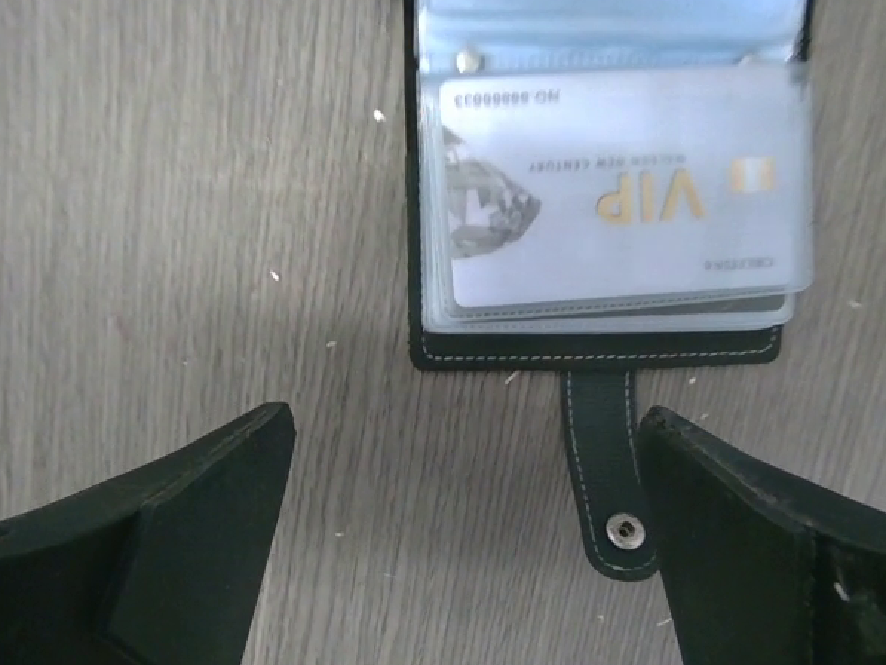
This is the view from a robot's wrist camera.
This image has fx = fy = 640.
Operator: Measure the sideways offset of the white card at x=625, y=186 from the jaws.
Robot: Right: 4.0 cm
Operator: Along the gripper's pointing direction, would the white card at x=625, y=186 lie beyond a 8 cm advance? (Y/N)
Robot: N
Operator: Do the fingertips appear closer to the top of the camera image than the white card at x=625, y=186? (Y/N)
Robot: N
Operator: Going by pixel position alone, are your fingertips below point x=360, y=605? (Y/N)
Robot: N
